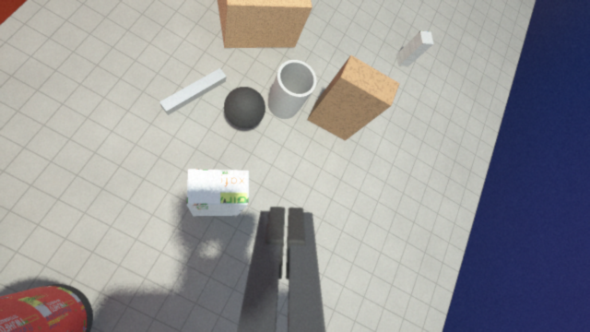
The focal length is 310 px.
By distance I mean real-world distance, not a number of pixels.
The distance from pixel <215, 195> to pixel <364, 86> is 15.6 centimeters.
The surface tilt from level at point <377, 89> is 1°.
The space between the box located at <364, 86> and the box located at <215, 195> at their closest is 11.4 centimeters.
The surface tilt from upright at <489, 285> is 0°.
